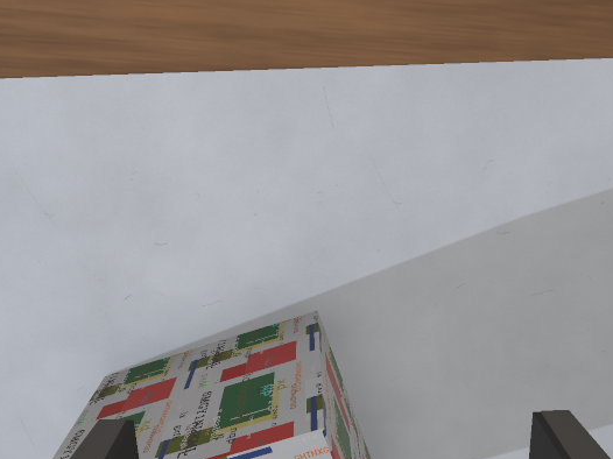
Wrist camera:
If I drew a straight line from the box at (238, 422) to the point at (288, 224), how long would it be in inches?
The segment joining the box at (238, 422) and the point at (288, 224) has a length of 3.7in.
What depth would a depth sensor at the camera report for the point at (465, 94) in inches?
By my estimate, the point at (465, 94) is 9.4in from the camera.
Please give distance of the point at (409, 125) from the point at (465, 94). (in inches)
The distance from the point at (409, 125) to the point at (465, 94) is 1.1in.
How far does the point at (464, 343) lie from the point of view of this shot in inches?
In this image, the depth of the point at (464, 343) is roughly 10.8in.
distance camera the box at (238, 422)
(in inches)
The range from the camera to the box at (238, 422) is 7.9in.
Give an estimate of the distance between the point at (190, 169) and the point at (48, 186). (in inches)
Going straight from the point at (190, 169) to the point at (48, 186) covers 2.6in.
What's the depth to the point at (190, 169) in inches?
The estimated depth of the point at (190, 169) from the camera is 9.7in.
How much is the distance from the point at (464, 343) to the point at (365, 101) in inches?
The 3D distance between the point at (464, 343) and the point at (365, 101) comes to 5.1in.
